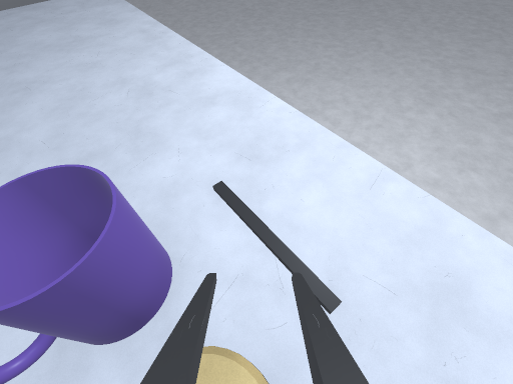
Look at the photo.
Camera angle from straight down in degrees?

38 deg

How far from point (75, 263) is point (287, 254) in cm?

17.3 centimetres

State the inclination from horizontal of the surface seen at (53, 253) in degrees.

90 deg

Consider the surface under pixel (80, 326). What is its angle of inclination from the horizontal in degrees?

90 deg

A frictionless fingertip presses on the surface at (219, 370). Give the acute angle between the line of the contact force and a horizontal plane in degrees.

90 deg

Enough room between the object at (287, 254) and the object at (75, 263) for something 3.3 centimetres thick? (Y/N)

Y

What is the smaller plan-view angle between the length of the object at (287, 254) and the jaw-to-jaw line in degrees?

51 deg

